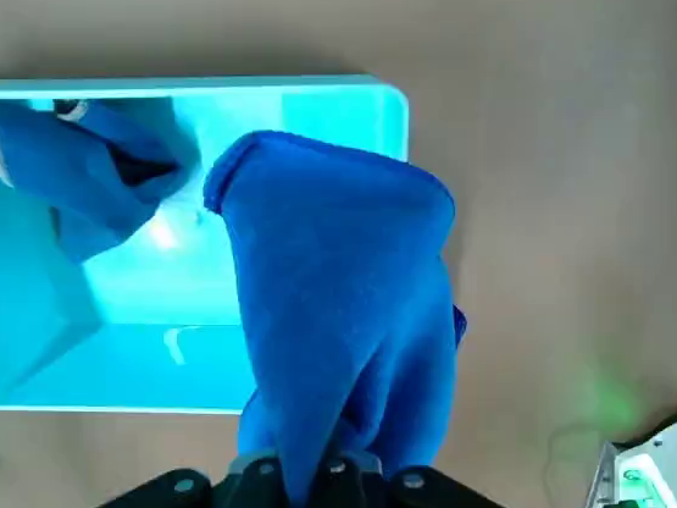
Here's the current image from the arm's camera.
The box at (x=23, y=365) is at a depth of 39.3 cm.
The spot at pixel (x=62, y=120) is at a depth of 30.6 cm.
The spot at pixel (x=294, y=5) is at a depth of 31.8 cm.
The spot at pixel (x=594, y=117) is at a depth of 34.5 cm.
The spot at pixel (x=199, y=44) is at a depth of 33.2 cm.
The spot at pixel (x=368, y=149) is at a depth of 36.0 cm.
